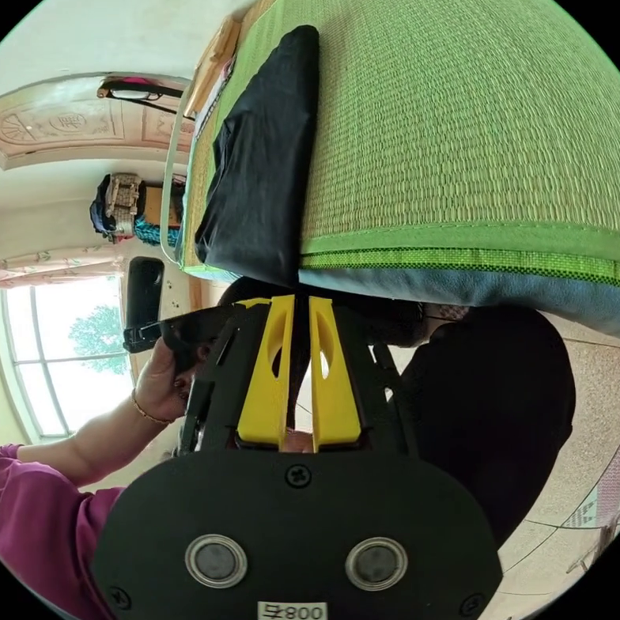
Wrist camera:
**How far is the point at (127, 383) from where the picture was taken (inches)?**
100.0 inches

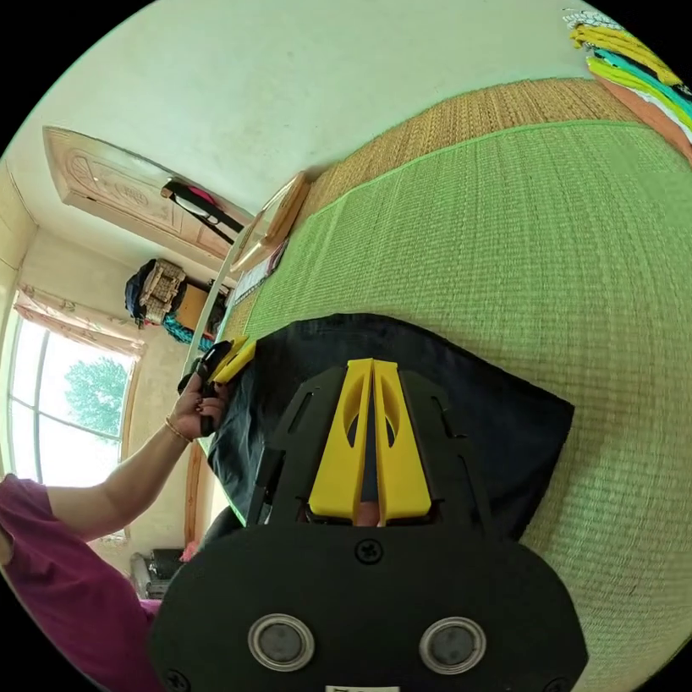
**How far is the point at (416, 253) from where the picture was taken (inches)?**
11.5 inches

